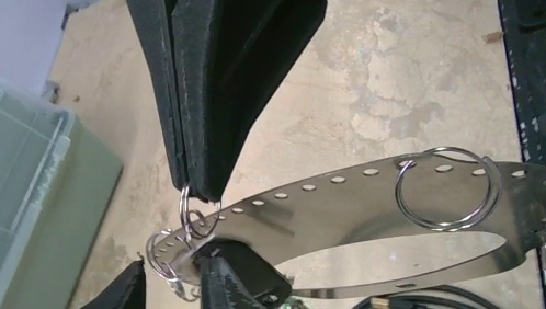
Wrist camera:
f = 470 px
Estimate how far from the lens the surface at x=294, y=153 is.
49.1 centimetres, roughly.

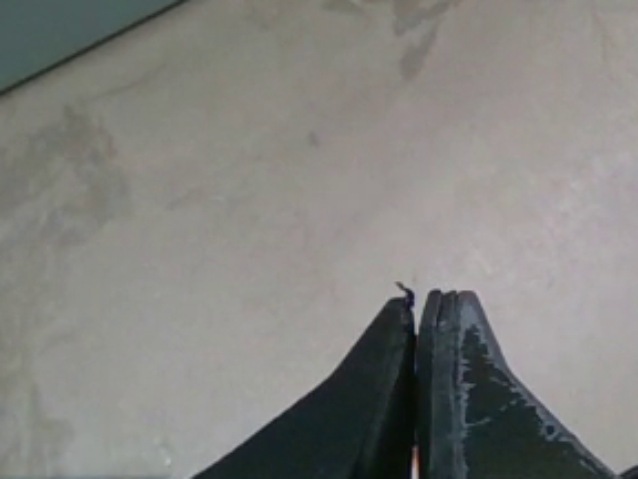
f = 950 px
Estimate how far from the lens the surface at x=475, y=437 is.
9.3 centimetres, roughly.

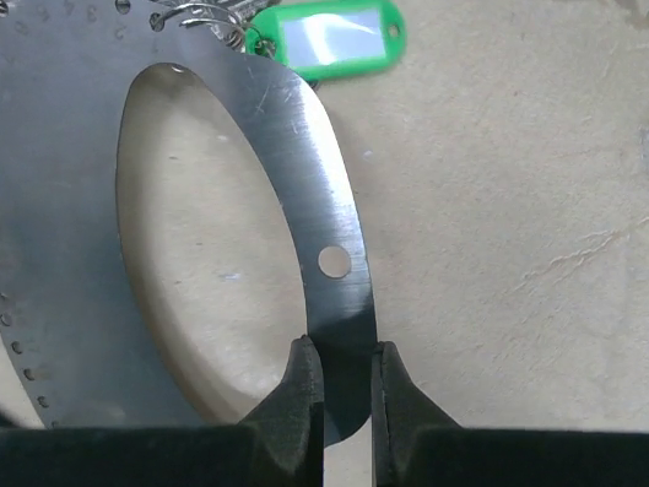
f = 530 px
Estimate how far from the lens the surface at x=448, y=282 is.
17.9 centimetres, roughly.

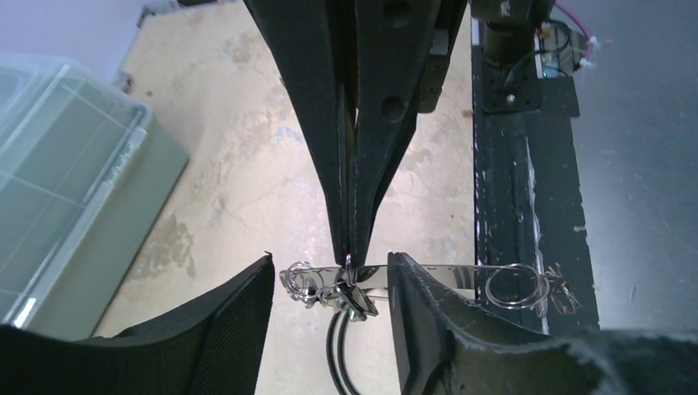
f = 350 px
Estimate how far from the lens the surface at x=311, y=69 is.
10.8 centimetres, roughly.

